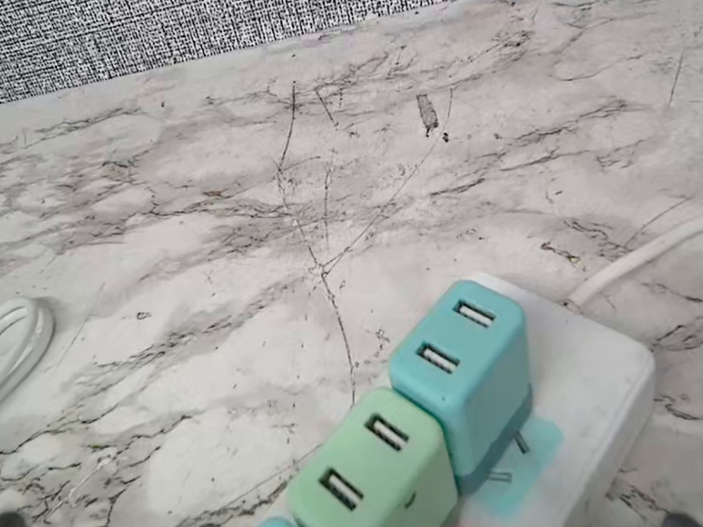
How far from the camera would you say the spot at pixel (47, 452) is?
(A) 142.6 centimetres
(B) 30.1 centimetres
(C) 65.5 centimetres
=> B
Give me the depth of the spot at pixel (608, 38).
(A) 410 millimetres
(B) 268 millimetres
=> A
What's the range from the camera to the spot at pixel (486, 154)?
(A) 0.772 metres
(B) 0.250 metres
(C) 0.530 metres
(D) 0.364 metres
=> D
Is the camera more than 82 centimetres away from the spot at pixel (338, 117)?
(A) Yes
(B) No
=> B
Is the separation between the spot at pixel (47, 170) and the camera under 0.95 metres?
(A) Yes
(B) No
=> A
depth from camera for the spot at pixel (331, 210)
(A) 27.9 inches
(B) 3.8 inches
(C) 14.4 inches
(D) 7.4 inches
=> C
